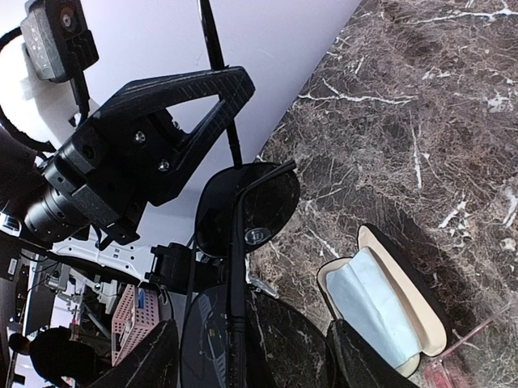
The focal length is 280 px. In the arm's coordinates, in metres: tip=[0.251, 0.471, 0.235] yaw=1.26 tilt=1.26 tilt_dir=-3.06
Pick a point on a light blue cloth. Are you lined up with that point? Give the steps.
Light blue cloth: at (360, 290)
Spot straight below the gripper: (427, 334)
Offset right in the picture ~ -0.065 m
Offset up in the picture ~ 0.066 m
Picture right, in the arm's axes = (cos(yaw), sin(yaw)) = (cos(1.26), sin(1.26)) = (0.306, 0.952)
Picture up, in the arm's axes = (-sin(yaw), cos(yaw)) = (-0.952, 0.306)
Move = offset right * picture right + offset up * picture up = -0.065 * (0.306, 0.952) + 0.066 * (-0.952, 0.306) = (-0.083, -0.042) m
Goal = tip + move = (0.251, 0.471) + (-0.083, -0.042) = (0.168, 0.429) m
Length of the move = sqrt((-0.083)**2 + (-0.042)**2) = 0.093 m
Lined up (within 0.02 m)? 0.093 >= 0.02, so no
